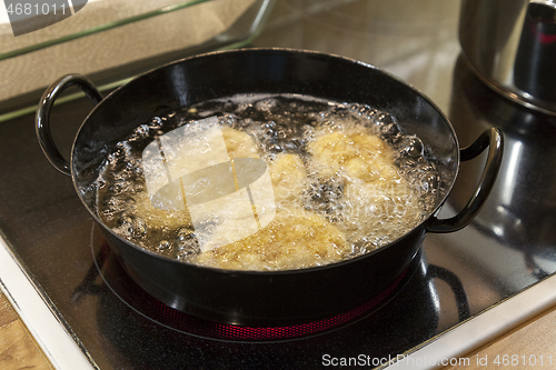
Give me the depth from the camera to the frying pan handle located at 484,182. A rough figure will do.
Around 0.45m.
